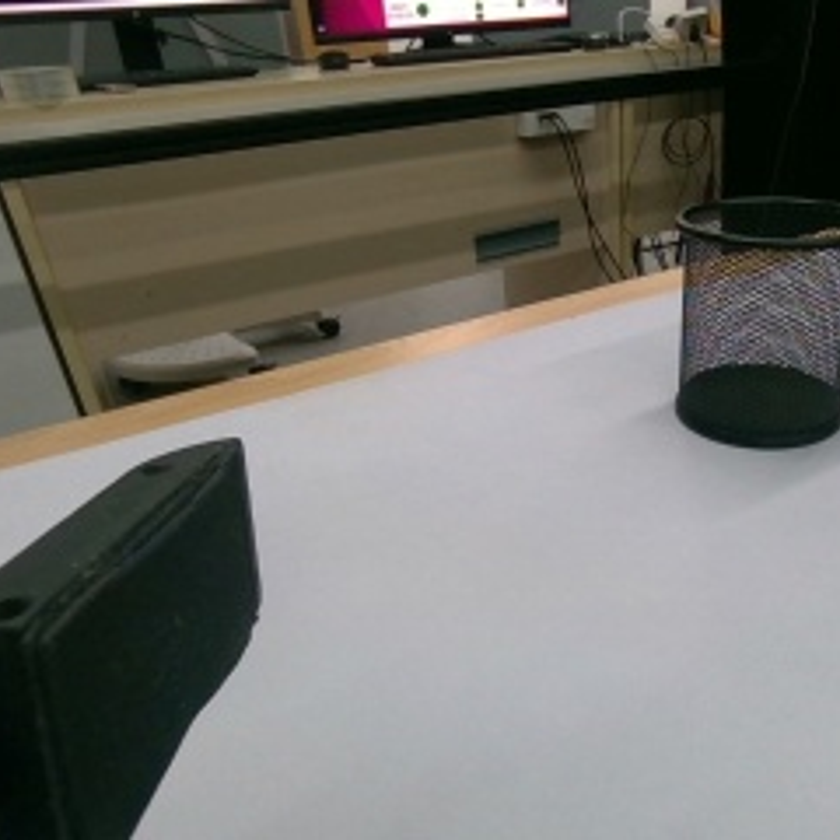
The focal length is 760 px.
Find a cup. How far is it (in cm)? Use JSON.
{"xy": [771, 250], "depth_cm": 31.1}
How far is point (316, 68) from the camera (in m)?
1.59
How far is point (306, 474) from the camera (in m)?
0.36
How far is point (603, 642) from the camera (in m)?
0.25
